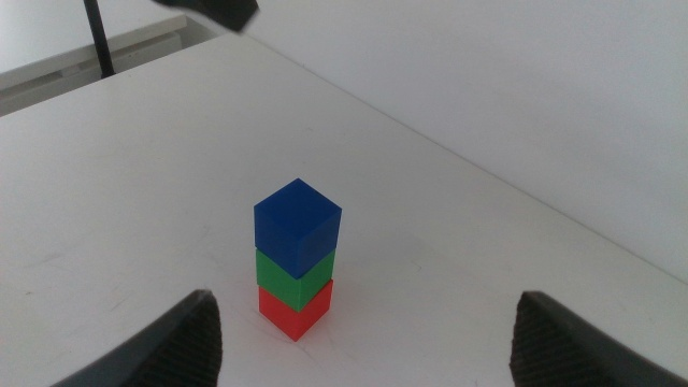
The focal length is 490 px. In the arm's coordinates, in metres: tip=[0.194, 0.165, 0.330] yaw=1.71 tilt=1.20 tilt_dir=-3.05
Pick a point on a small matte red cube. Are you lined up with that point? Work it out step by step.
Small matte red cube: at (295, 321)
Spot straight below the gripper: below the picture
Gap right in the picture ≈ -0.015 m
Gap up in the picture ≈ 0.191 m
Picture right, in the arm's axes = (cos(yaw), sin(yaw)) = (cos(1.71), sin(1.71)) = (-0.139, 0.990)
Picture up, in the arm's axes = (-sin(yaw), cos(yaw)) = (-0.990, -0.139)
Move = gap right × picture right + gap up × picture up = -0.015 × (-0.139, 0.990) + 0.191 × (-0.990, -0.139) = (-0.187, -0.041) m
Target = tip + move = (0.194, 0.165) + (-0.187, -0.041) = (0.007, 0.124) m
Length of the move = √((-0.187)² + (-0.041)²) = 0.191 m
Lined up (within 0.02 m)? 0.191 ≥ 0.02, so no
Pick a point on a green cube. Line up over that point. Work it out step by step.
Green cube: at (295, 290)
Spot straight below the gripper: below the picture
Gap right in the picture ≈ -0.018 m
Gap up in the picture ≈ 0.186 m
Picture right, in the arm's axes = (cos(yaw), sin(yaw)) = (cos(1.71), sin(1.71)) = (-0.139, 0.990)
Picture up, in the arm's axes = (-sin(yaw), cos(yaw)) = (-0.990, -0.139)
Move = gap right × picture right + gap up × picture up = -0.018 × (-0.139, 0.990) + 0.186 × (-0.990, -0.139) = (-0.182, -0.044) m
Target = tip + move = (0.194, 0.165) + (-0.182, -0.044) = (0.012, 0.121) m
Length of the move = √((-0.182)² + (-0.044)²) = 0.187 m
Lined up to begin with (within 0.02 m)? 0.187 ≥ 0.02, so no
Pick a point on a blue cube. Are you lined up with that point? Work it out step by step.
Blue cube: at (297, 215)
Spot straight below the gripper: below the picture
Gap right in the picture ≈ -0.022 m
Gap up in the picture ≈ 0.203 m
Picture right, in the arm's axes = (cos(yaw), sin(yaw)) = (cos(1.71), sin(1.71)) = (-0.139, 0.990)
Picture up, in the arm's axes = (-sin(yaw), cos(yaw)) = (-0.990, -0.139)
Move = gap right × picture right + gap up × picture up = -0.022 × (-0.139, 0.990) + 0.203 × (-0.990, -0.139) = (-0.198, -0.050) m
Target = tip + move = (0.194, 0.165) + (-0.198, -0.050) = (-0.004, 0.115) m
Length of the move = √((-0.198)² + (-0.050)²) = 0.204 m
Lined up (within 0.02 m)? 0.204 ≥ 0.02, so no
